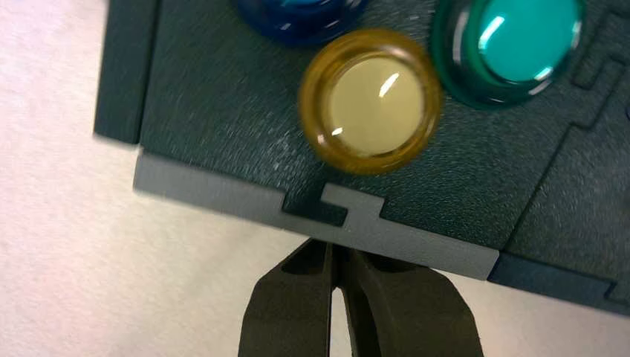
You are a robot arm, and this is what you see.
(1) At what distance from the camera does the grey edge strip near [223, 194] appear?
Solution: 8.3 cm
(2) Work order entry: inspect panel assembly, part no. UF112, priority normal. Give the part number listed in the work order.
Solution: Part no. UF112
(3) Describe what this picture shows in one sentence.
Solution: A dark panel with a grey interlocking edge strip and shiny round blue, yellow and green button-like pieces lies on a pale surface, with dark gripper fingers at the bottom of the view.
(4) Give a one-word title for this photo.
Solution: Buttons
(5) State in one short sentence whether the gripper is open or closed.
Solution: The gripper looks closed or nearly closed.
